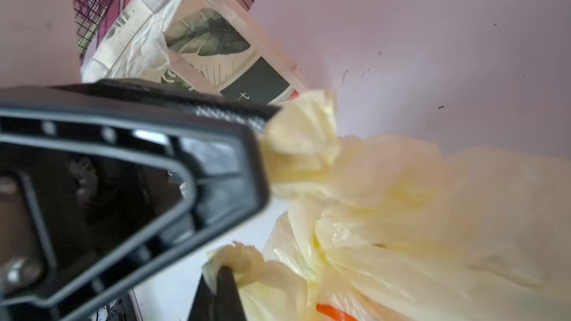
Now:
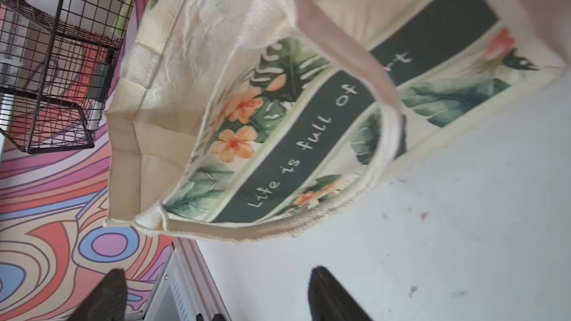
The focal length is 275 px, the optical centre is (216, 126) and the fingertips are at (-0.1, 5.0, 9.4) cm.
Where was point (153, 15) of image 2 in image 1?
[108, 43]
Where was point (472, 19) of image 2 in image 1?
[275, 81]
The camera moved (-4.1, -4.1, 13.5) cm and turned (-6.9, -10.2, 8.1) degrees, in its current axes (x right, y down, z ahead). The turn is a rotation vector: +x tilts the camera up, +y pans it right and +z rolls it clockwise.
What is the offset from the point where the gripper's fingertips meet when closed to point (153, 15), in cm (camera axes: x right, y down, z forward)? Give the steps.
In image 1: (108, 43)
Lens distortion: small
Corrected for the turn = (108, 43) rotated by (6.9, 10.2, -8.1) degrees = (146, 24)
Shift in y = 24 - 15 = 9 px, too small to triangulate
Estimated depth ≈ 26.8 cm
Right of the camera ≈ -6.2 cm
Down from the camera ≈ -10.1 cm
From the fingertips = (right, down, depth) - fingertips = (-6.2, -10.1, 26.8) - (-0.1, 5.0, 9.4) = (-6.1, -15.1, 17.4) cm
Between the fingers? no
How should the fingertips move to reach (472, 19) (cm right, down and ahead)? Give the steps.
In image 1: (275, 81)
Lens distortion: small
Corrected for the turn = (275, 81) rotated by (6.9, 10.2, -8.1) degrees = (321, 30)
Shift in x = 321 - 472 = -151 px
Pixels from centre = 321 - 216 = 105 px
Depth = (focal length × move right - pixels from centre × move ahead) / shift = (275 × (-4.1) - 105 × 13.5) / (-151) = (-1127.5 - 1417.5) / (-151) = -2545 / (-151) = 16.9 cm
Right of the camera ≈ 15.8 cm
Down from the camera ≈ -6.2 cm
From the fingertips = (right, down, depth) - fingertips = (15.8, -6.2, 16.9) - (-0.1, 5.0, 9.4) = (15.9, -11.2, 7.5) cm
Between the fingers? no
